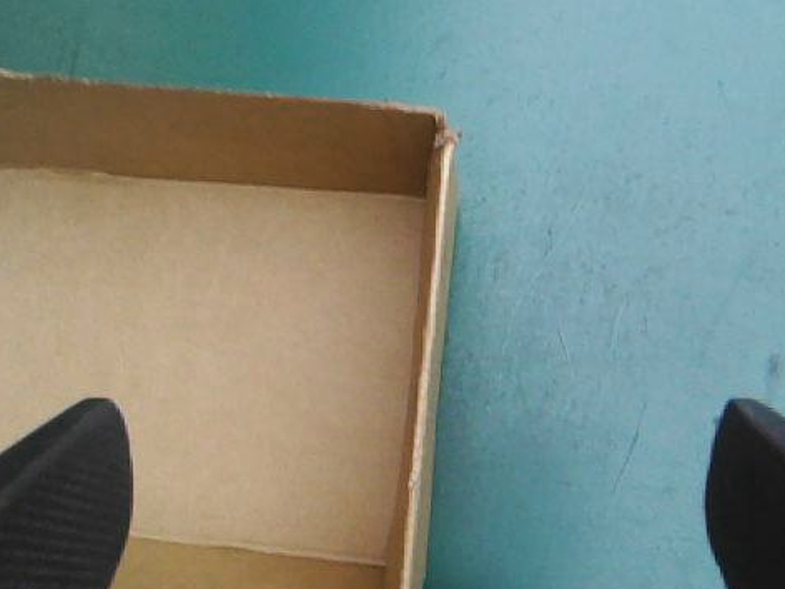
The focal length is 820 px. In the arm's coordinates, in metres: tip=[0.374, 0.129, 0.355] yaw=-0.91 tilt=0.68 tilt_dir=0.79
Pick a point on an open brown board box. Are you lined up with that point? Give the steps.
Open brown board box: at (212, 331)
Spot straight below the gripper: (464, 489)
Gap right in the image ≈ -0.124 m
Gap up in the image ≈ 0.072 m
Image right, in the arm's axes = (cos(yaw), sin(yaw)) = (cos(-0.91), sin(-0.91)) = (0.614, -0.790)
Image up, in the arm's axes = (-sin(yaw), cos(yaw)) = (0.790, 0.614)
Move = gap right · image right + gap up · image up = -0.124 · (0.614, -0.790) + 0.072 · (0.790, 0.614) = (-0.019, 0.142) m
New position = tip + move = (0.374, 0.129) + (-0.019, 0.142) = (0.355, 0.271) m
Distance to move = √((-0.019)² + 0.142²) = 0.143 m
Lined up (within 0.02 m)? 0.143 ≥ 0.02, so no
